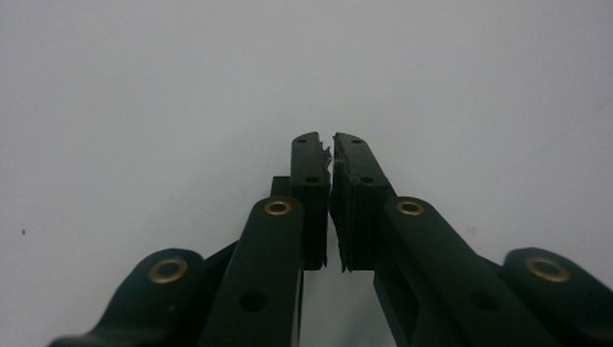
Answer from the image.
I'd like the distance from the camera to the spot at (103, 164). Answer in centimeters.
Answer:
14.0 cm from the camera.
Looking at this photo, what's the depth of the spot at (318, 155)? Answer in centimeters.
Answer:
9.8 cm, roughly.
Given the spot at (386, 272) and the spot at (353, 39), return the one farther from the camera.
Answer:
That would be the spot at (353, 39).
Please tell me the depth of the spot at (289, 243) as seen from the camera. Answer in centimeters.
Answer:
6.6 cm.
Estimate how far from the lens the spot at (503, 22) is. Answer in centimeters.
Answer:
I'd say 17.2 cm.
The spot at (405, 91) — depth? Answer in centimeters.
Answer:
That's 15.1 cm.
